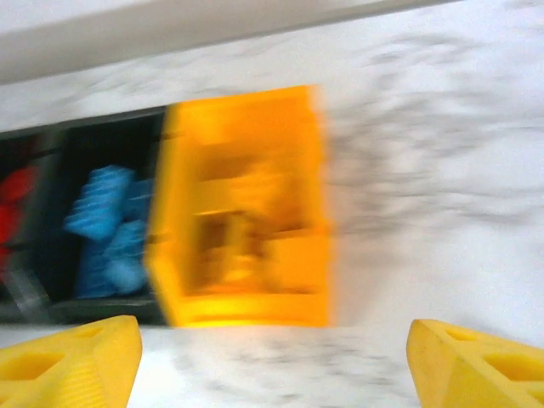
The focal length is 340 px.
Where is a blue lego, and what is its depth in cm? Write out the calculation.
Location: (95, 217)
Endpoints: (85, 236), (122, 168)
Apparent size = √((122 − 85)² + (236 − 168)²) = 77 px
Real size ≈ 6.9 cm
Distance from the camera = focal length × real size / apparent size = 340 × 6.9 / 77 = 30.5 cm
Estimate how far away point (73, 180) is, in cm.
31.0
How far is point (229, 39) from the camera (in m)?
0.44
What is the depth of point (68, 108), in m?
0.44
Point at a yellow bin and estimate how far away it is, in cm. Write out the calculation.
Location: (239, 248)
Endpoints: (238, 95), (238, 324)
Apparent size = 324 − 95 = 229 px
Real size ≈ 18.2 cm
Distance from the camera = focal length × real size / apparent size = 340 × 18.2 / 229 = 27.0 cm
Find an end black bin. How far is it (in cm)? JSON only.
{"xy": [125, 139], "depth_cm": 31.7}
